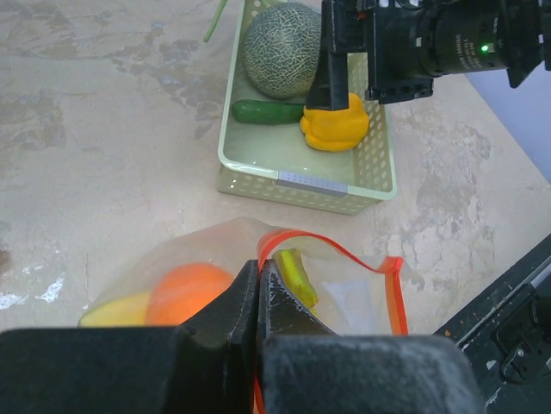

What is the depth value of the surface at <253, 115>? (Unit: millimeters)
447
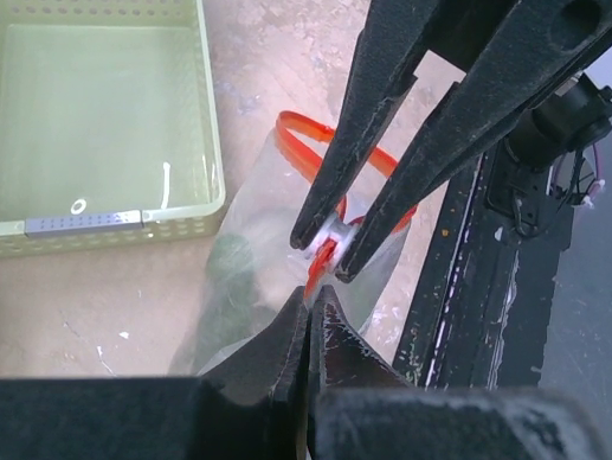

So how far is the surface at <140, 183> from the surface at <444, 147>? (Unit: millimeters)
410
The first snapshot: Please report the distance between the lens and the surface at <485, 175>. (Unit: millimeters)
578
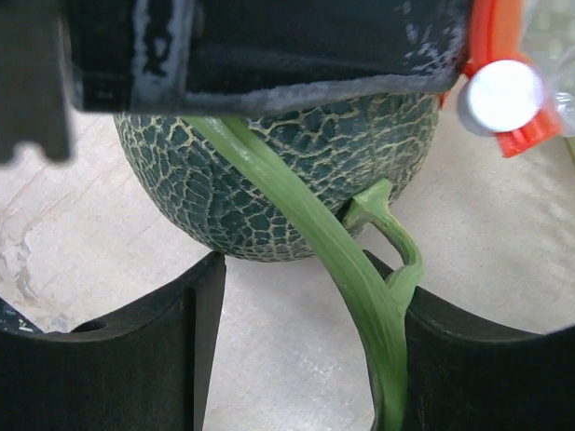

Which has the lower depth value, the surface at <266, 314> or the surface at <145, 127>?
surface at <145, 127>
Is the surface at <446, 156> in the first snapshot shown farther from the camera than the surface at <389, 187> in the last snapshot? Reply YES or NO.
YES
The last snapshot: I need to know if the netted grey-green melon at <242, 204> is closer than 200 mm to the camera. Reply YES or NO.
YES
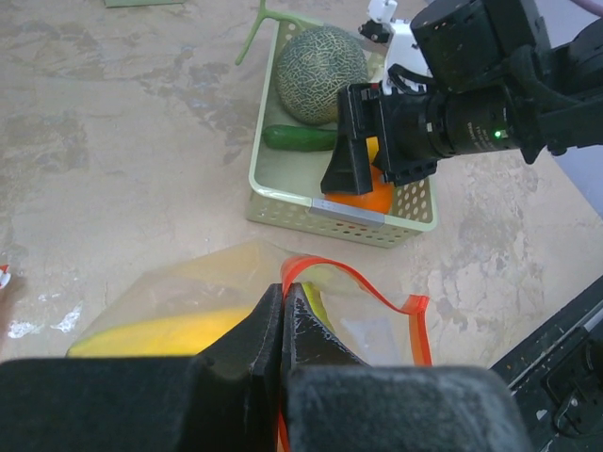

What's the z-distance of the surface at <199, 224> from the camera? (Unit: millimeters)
405
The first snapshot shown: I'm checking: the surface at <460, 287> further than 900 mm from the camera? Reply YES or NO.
NO
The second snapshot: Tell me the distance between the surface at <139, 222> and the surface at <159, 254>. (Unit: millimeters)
85
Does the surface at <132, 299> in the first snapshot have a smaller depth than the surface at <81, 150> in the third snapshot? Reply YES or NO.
NO
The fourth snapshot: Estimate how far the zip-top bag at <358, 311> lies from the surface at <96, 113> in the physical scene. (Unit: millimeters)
381
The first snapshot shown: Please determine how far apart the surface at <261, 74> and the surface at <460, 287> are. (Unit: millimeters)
398
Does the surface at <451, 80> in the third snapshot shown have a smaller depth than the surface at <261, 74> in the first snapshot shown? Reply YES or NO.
YES
